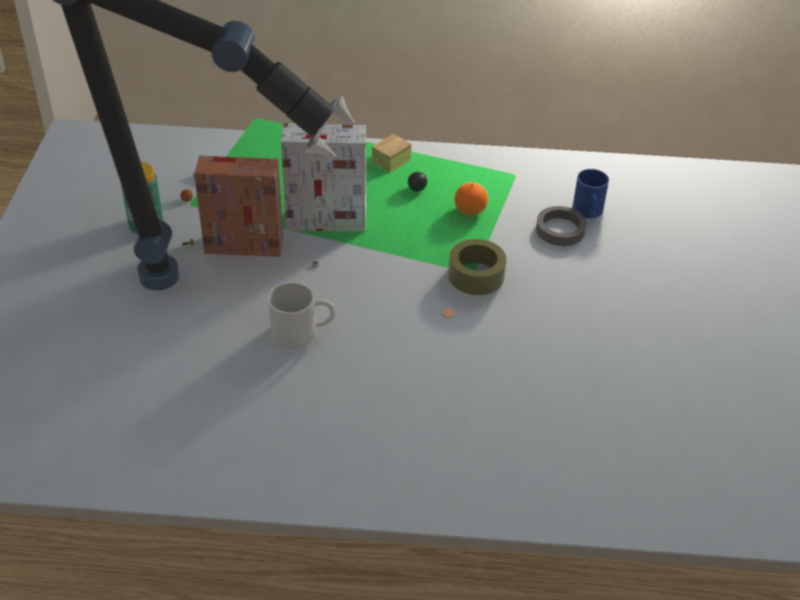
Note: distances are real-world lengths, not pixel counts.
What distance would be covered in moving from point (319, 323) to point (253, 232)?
0.256m

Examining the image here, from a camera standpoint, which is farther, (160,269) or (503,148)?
(503,148)

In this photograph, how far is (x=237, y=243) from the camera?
2188 millimetres

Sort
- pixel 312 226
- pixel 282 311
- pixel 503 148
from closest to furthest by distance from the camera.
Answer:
pixel 282 311
pixel 312 226
pixel 503 148

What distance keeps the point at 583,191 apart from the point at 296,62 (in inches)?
34.62

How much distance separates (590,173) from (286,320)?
0.751 m

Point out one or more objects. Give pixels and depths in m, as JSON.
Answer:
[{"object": "box", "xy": [239, 205], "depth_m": 2.122}]

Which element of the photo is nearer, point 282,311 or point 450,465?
point 450,465

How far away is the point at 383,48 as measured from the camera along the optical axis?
272.3cm

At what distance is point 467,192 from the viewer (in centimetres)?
227.5

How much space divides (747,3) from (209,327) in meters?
1.461

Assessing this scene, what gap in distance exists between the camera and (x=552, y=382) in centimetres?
198.2

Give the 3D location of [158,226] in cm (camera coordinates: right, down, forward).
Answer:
(-44.6, -13.6, 205.8)

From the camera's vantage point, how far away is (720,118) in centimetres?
279.0

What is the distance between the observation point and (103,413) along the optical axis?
6.253 feet

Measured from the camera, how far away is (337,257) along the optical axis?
2212 mm

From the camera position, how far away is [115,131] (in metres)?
1.897

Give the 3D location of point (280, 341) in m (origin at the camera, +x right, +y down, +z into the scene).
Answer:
(-0.217, 0.075, 2.020)
